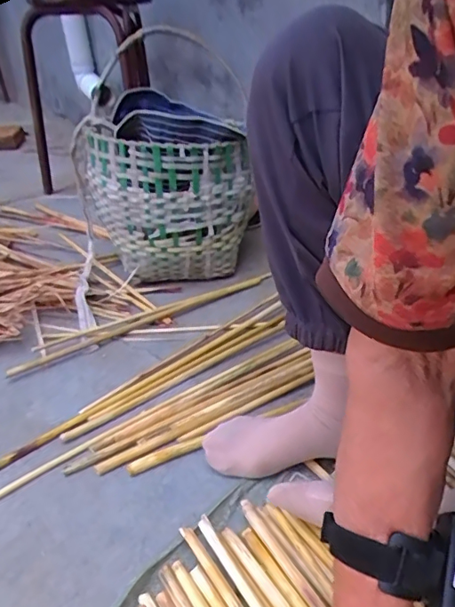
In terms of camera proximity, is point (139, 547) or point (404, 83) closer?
point (404, 83)

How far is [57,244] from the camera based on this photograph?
3.547ft

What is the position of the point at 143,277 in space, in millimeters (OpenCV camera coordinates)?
(-147, -45, 905)

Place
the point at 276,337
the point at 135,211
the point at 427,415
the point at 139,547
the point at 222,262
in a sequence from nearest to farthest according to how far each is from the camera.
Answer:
the point at 427,415
the point at 139,547
the point at 276,337
the point at 135,211
the point at 222,262

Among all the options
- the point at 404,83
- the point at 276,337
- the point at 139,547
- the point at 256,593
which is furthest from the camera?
the point at 276,337

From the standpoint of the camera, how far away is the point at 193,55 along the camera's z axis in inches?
53.21

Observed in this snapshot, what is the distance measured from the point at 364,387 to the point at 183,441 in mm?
306

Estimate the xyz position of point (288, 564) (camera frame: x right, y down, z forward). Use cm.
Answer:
(5.2, 22.3, 42.9)

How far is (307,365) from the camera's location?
0.690 meters

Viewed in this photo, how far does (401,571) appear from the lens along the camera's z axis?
30.1cm

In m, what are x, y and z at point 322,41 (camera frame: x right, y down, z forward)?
(0.063, -0.174, 0.345)

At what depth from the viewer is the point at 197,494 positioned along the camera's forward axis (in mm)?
525

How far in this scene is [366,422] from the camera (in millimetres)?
320

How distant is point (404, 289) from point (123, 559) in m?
0.368

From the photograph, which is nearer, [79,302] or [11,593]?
[11,593]

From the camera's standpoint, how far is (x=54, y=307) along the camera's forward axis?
819mm

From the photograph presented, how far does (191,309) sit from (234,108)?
0.638 m

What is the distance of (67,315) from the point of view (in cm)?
83.3

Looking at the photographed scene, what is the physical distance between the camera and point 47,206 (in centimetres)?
131.7

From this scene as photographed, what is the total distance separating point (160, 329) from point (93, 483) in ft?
0.974

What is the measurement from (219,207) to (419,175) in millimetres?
625

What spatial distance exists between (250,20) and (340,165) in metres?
0.904

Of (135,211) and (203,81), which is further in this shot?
(203,81)
